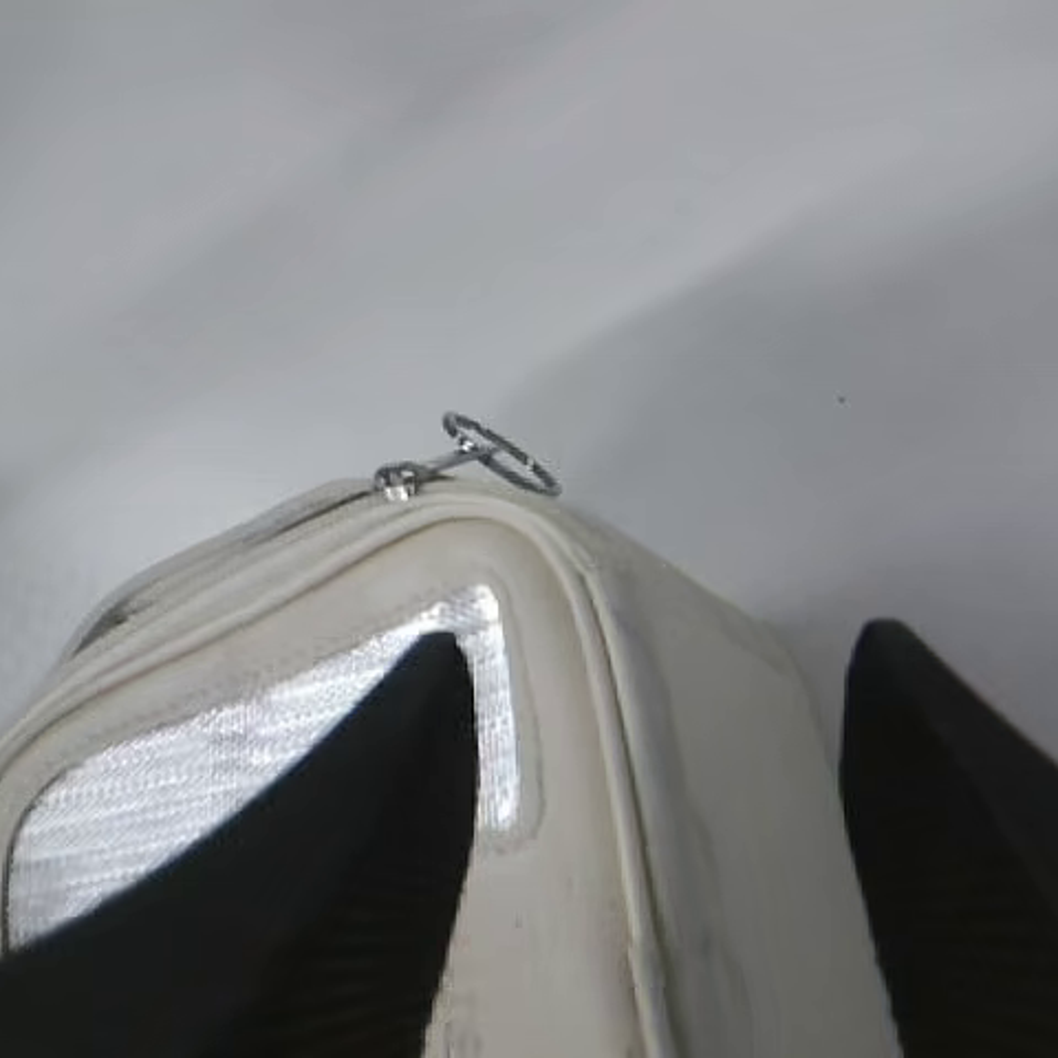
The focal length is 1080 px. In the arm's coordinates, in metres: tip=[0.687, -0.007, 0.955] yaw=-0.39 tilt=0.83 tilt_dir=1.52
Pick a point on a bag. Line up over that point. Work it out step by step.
Bag: at (203, 666)
Going straight down, the gripper lands at: (869, 794)
Gap right in the picture: about -0.101 m
Gap up in the picture: about 0.020 m
Picture right, in the arm's axes = (cos(yaw), sin(yaw)) = (cos(-0.39), sin(-0.39)) = (0.925, -0.380)
Picture up, in the arm's axes = (-sin(yaw), cos(yaw)) = (0.380, 0.925)
Move = gap right * picture right + gap up * picture up = -0.101 * (0.925, -0.380) + 0.020 * (0.380, 0.925) = (-0.086, 0.057) m
Target = tip + move = (0.687, -0.007) + (-0.086, 0.057) = (0.601, 0.050) m
Length of the move = sqrt((-0.086)^2 + 0.057^2) = 0.103 m
Lined up before moving (within 0.02 m)? 0.103 >= 0.02, so no
